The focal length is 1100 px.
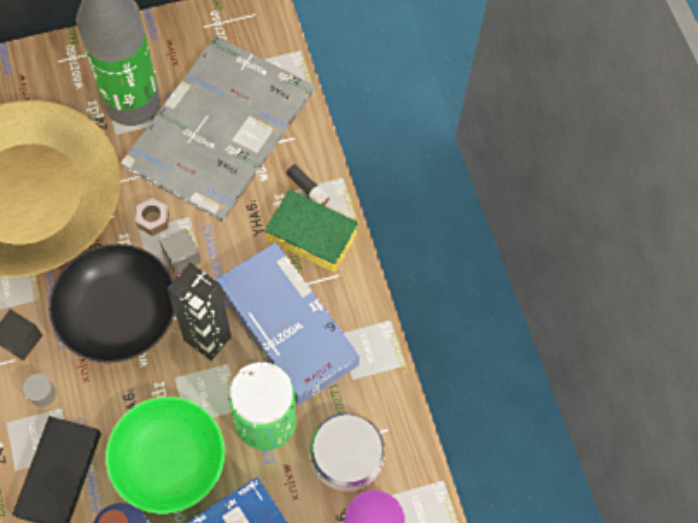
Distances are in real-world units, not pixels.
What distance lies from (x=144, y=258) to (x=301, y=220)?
200 millimetres

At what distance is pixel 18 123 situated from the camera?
56.22 inches

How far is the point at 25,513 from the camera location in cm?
121.8

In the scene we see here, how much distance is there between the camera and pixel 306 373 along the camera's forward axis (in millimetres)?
1276

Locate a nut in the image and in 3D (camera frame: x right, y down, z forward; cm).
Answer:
(149,209), at (-25.4, -6.6, 138.8)

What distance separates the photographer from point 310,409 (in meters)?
1.298

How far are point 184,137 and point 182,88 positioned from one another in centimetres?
7.4

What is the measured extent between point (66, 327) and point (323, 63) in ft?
3.563

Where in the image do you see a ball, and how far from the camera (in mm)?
(375, 520), 1183 mm

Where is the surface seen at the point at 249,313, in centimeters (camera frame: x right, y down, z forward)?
(-11.8, 6.2, 130.4)

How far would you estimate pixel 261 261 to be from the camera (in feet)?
4.369

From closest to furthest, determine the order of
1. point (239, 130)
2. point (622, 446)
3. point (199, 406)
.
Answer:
point (199, 406) → point (239, 130) → point (622, 446)

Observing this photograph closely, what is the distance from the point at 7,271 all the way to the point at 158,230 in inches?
7.53

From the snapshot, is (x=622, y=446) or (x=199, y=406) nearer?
(x=199, y=406)

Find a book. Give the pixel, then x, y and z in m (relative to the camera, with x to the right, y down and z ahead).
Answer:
[218, 128], at (-0.171, -0.174, 1.434)

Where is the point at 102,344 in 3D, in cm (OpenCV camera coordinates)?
(-29.8, 10.0, 131.7)

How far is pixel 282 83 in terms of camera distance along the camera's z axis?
1464 millimetres

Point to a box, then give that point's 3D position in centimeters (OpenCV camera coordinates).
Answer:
[57, 473], at (-33.2, 24.2, 123.7)

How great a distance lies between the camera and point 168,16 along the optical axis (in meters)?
1.518

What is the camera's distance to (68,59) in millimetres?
1486

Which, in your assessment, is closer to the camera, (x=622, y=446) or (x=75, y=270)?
(x=75, y=270)
